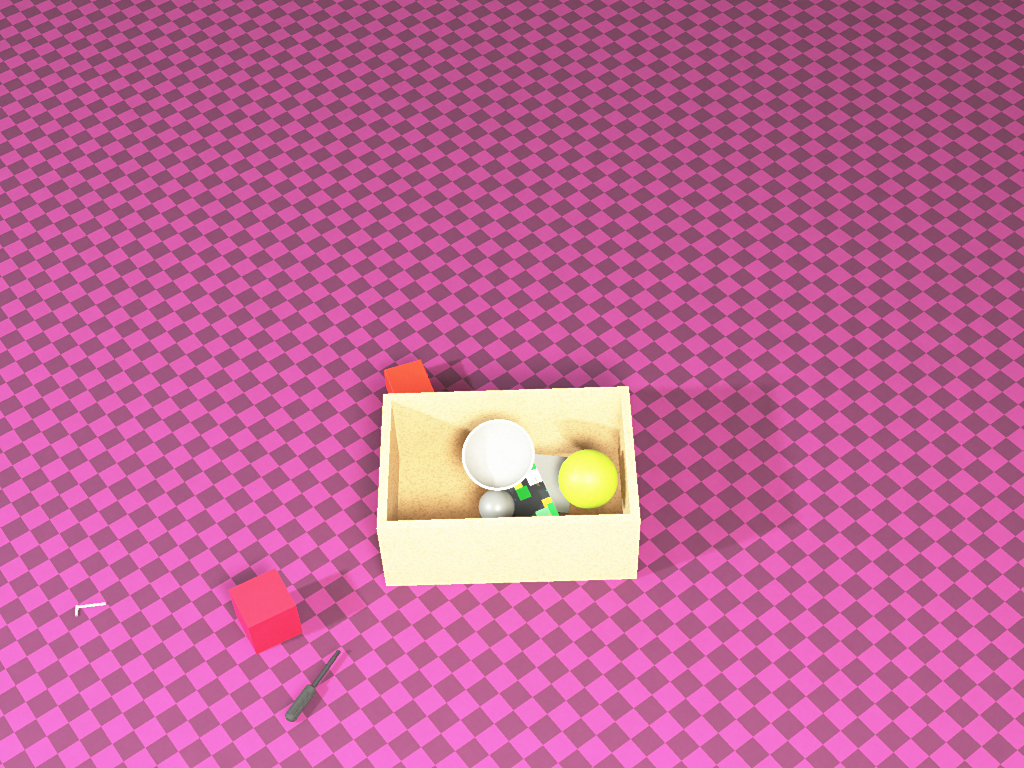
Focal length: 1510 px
Operator: Is the separation between the bowl at (498, 454) and the camera under 3 m?
Robot: yes
Operator: Is the separation between the cube at (265, 611) and the camera under 4 m?
Robot: yes
Operator: Is the separation between the ball at (496, 504) and the camera under 4.1 m?
Robot: yes
Operator: Is the separation between the point at (602, 535) and the camera under 0.7 m?
Robot: no
Operator: Is the separation between the screwdriver at (308, 692) and the camera under 0.97 m?
Robot: no
